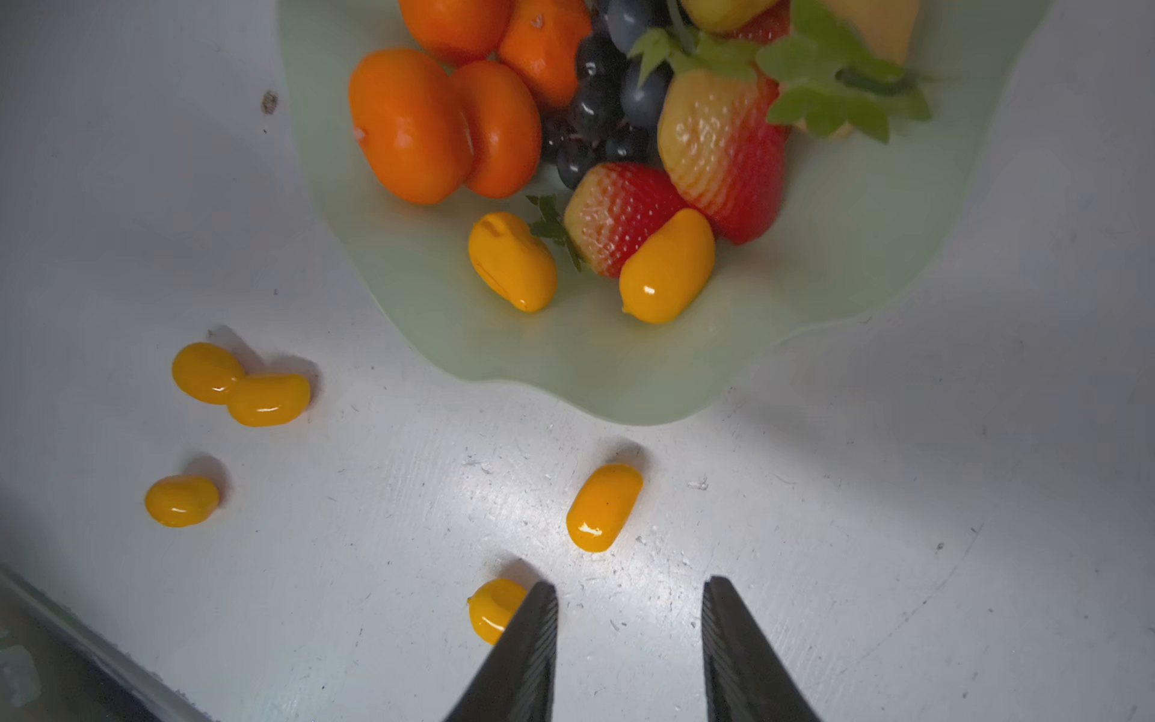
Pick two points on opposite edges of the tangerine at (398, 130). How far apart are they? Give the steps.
True size ≈ 3.5 cm
Edges: (361, 148), (460, 102)
Size in pixels = √((460 - 361)² + (148 - 102)²) = 109 px
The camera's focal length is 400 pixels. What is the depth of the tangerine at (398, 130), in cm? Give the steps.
Depth = focal length × true size / size in pixels = 400 × 3.5 / 109 = 12.8 cm
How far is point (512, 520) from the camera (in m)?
0.19
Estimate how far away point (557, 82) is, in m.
0.16
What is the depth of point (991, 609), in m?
0.15
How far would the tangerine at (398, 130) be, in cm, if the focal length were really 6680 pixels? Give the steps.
Depth = focal length × true size / size in pixels = 6680 × 3.5 / 109 = 214.5 cm
